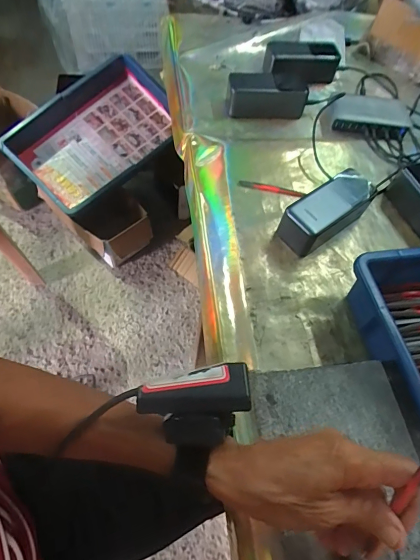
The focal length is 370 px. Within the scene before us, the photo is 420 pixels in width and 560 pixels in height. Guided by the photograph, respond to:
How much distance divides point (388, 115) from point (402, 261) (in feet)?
1.08

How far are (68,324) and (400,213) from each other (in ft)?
2.64

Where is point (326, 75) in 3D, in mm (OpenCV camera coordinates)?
(211, -369, 673)

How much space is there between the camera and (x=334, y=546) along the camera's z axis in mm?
247

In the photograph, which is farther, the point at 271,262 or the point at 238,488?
the point at 271,262

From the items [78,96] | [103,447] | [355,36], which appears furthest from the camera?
[78,96]

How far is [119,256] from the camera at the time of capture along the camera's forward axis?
0.98 meters

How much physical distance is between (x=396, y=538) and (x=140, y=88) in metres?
1.08

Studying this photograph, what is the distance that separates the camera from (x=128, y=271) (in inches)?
41.20

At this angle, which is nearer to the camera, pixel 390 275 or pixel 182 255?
pixel 390 275

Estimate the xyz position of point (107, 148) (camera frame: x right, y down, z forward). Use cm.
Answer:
(-27.7, -35.6, 100.9)

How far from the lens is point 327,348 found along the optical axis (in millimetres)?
426

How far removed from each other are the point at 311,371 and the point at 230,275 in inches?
6.33

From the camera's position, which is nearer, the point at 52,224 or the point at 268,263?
the point at 268,263

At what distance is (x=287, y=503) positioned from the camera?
213 mm

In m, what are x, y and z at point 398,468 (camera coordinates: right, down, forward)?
(0.110, 0.110, 0.217)

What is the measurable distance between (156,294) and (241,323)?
2.047 ft

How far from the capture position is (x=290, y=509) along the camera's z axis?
21.3cm

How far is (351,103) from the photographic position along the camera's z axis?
0.61m

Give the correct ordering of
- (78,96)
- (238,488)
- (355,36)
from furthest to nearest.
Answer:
(78,96), (355,36), (238,488)

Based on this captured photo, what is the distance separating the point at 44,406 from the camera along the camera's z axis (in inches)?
9.72

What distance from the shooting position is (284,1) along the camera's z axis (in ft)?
2.49

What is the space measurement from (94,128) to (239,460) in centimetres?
100.2
